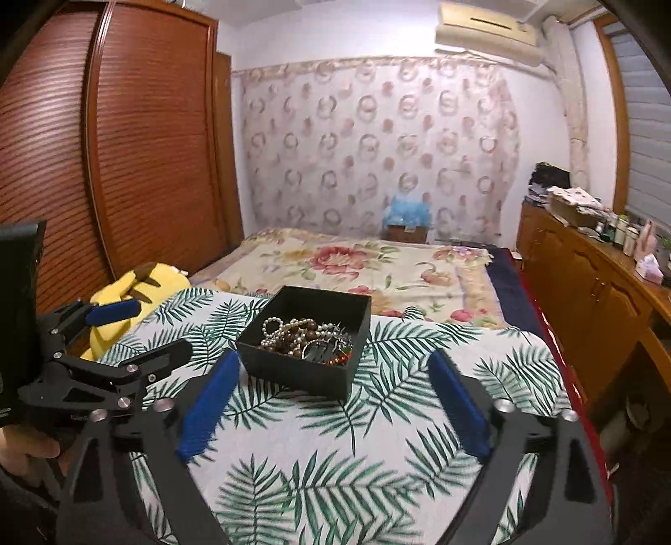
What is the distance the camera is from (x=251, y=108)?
1.820 m

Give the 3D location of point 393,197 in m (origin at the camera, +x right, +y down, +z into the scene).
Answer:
(0.475, -0.688, 1.970)

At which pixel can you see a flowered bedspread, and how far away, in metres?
(357, 260), 1.226 metres

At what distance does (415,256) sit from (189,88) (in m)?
1.423

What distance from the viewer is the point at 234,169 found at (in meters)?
2.075

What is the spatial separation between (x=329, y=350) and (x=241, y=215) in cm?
230.5

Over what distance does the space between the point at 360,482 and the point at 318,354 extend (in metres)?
0.161

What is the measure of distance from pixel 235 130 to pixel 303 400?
2408mm

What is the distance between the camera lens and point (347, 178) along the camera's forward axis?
1.970 metres

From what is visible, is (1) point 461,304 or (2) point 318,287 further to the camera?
(2) point 318,287

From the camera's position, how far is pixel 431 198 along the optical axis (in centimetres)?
188.1

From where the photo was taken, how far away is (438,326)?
351 mm

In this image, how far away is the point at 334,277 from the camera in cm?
109.7

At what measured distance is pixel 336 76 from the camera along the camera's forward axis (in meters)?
1.565

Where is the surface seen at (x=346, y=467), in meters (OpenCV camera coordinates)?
(0.011, 0.167, 0.191)

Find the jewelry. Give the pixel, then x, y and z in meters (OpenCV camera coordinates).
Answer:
(308, 336), at (-0.031, 0.064, 0.308)

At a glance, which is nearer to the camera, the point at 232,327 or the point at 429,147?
the point at 232,327

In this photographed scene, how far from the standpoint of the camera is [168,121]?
0.793 m
